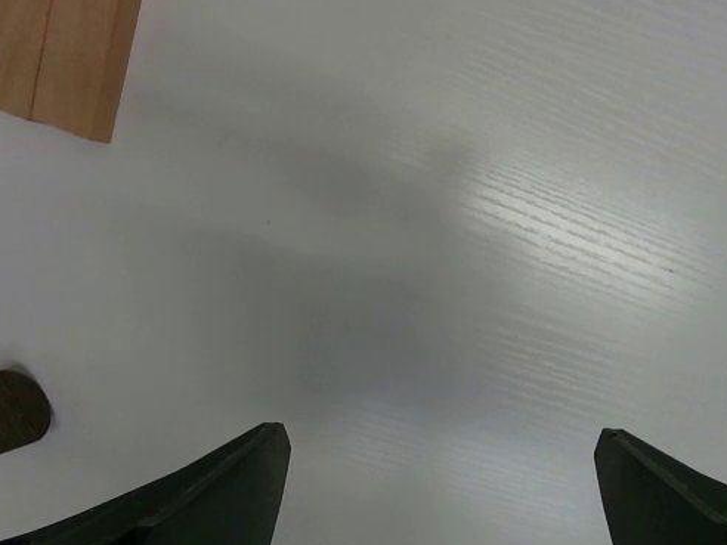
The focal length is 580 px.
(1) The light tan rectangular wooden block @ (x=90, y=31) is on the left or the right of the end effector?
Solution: Left
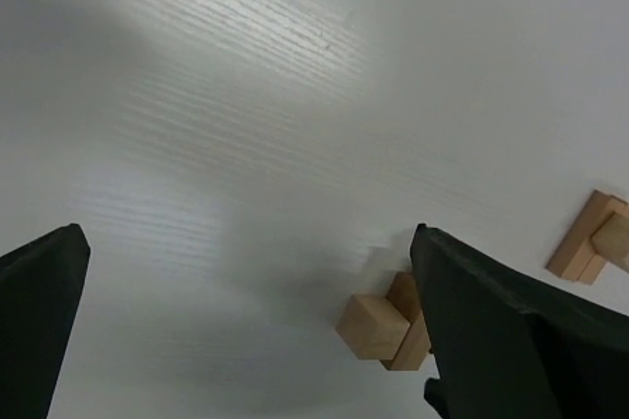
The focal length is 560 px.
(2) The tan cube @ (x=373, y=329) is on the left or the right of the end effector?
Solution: Right
